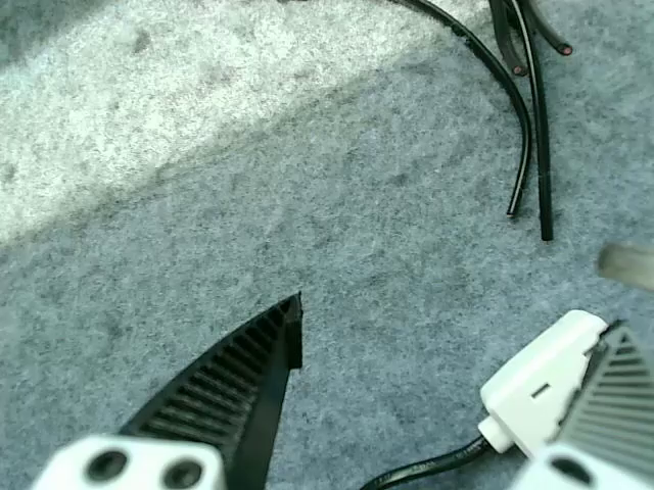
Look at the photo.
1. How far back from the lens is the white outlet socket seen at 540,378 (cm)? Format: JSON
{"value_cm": 15.4}
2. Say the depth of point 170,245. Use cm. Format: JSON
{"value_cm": 19.8}
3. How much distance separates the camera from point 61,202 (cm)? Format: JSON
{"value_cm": 20.8}
